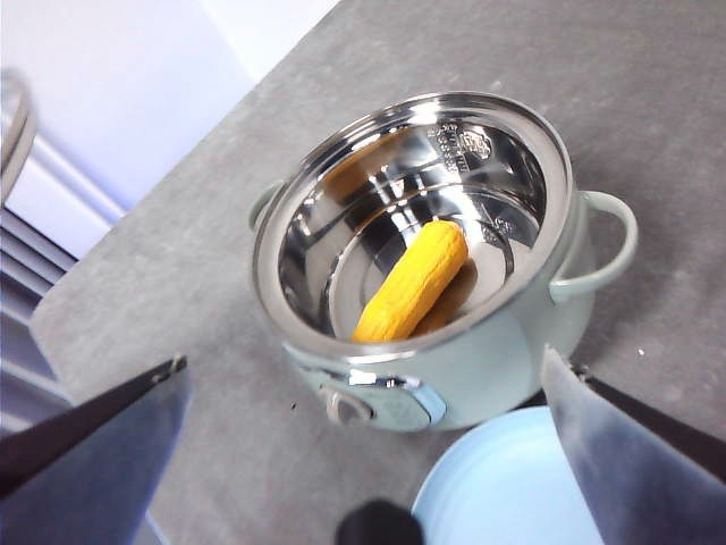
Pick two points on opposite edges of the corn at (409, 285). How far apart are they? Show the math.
Real size ≈ 4.0 cm
Endpoints: (390, 272), (434, 303)
Apparent size = sqrt((434 - 390)^2 + (303 - 272)^2) = 54 px
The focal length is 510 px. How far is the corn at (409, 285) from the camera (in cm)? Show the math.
Distance from the camera = focal length * real size / apparent size = 510 * 4.0 / 54 = 37.8 cm
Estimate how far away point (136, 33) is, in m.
1.213
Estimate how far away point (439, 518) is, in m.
0.352
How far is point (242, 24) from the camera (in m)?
1.301
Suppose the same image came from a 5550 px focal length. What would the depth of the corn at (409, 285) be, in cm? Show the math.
Distance from the camera = focal length * real size / apparent size = 5550 * 4.0 / 54 = 411.1 cm
